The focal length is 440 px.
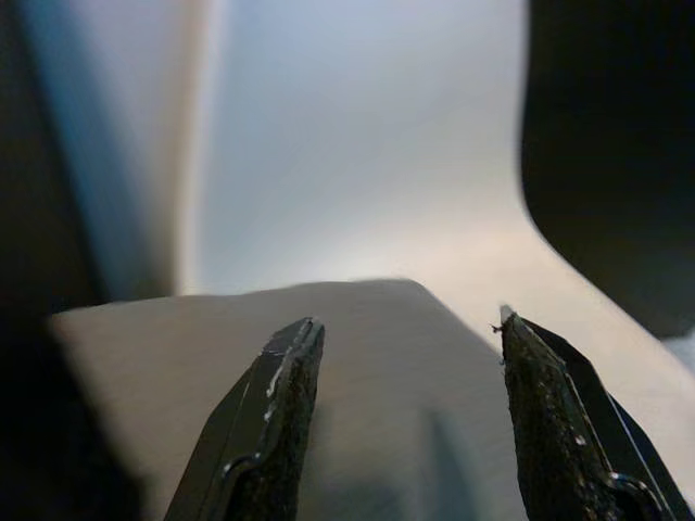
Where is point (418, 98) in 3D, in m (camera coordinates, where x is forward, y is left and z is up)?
(0.434, -0.066, 0.160)

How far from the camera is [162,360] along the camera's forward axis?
0.254m

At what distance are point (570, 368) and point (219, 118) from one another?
304 mm

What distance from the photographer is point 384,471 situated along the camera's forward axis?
0.197 m

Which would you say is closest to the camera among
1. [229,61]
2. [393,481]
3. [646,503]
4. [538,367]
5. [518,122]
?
[646,503]

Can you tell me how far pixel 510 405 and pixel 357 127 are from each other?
35.0 cm

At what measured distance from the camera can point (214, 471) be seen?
0.069 metres

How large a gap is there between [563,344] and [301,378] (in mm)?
55

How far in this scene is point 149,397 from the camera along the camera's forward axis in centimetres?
23.7

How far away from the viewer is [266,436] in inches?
2.90

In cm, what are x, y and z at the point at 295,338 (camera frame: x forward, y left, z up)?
(10.0, 1.3, -1.7)

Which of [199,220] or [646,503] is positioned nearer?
[646,503]

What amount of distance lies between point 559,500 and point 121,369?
245mm

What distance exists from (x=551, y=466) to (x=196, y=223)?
1.046 ft

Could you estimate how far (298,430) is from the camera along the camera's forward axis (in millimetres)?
88

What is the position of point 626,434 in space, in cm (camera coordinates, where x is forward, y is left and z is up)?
(7.2, -4.5, -2.8)

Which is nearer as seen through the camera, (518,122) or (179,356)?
(179,356)

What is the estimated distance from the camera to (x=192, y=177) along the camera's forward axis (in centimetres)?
33.1

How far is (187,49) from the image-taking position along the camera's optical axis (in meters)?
0.295

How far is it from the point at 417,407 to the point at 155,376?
14.5 centimetres

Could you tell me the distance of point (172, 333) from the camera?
0.271m

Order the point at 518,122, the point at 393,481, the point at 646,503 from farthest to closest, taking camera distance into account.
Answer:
the point at 518,122 → the point at 393,481 → the point at 646,503

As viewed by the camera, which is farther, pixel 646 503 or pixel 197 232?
pixel 197 232
